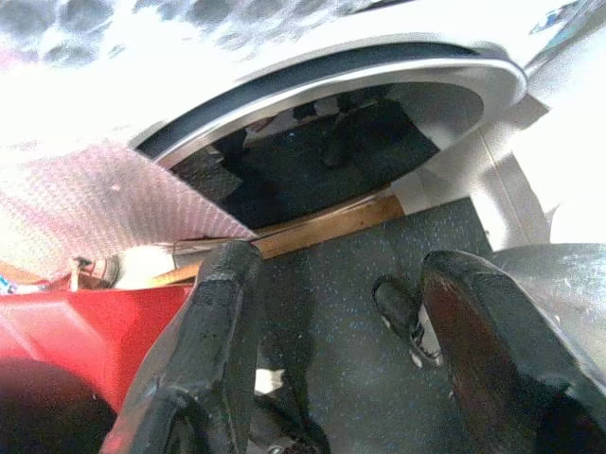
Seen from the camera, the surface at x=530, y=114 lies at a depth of 492 millimetres.
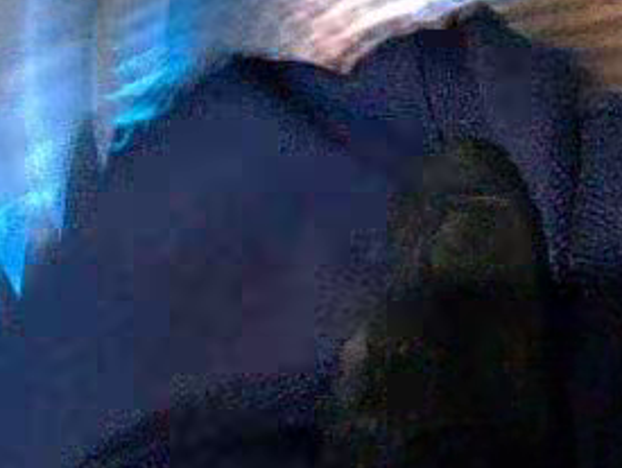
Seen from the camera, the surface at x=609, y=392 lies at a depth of 69 millimetres.
